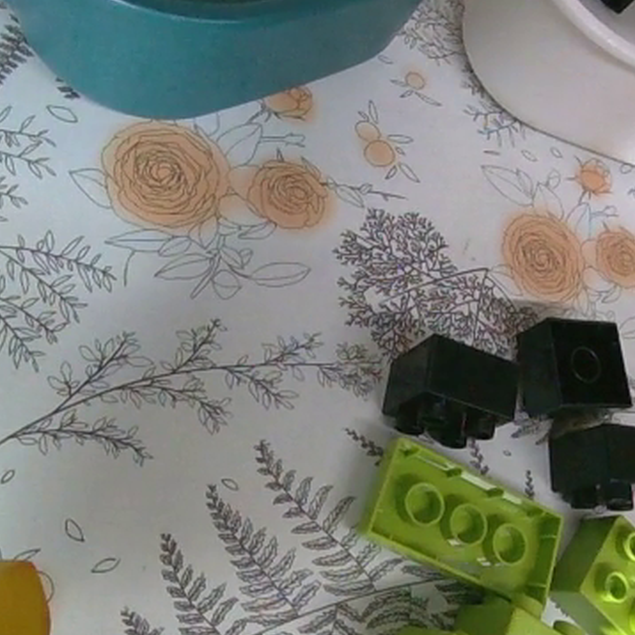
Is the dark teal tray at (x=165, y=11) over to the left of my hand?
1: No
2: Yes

2: Yes

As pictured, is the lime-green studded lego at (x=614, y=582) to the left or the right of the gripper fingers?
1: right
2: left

1: right

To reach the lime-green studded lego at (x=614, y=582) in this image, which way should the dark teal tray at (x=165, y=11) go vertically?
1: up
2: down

2: down

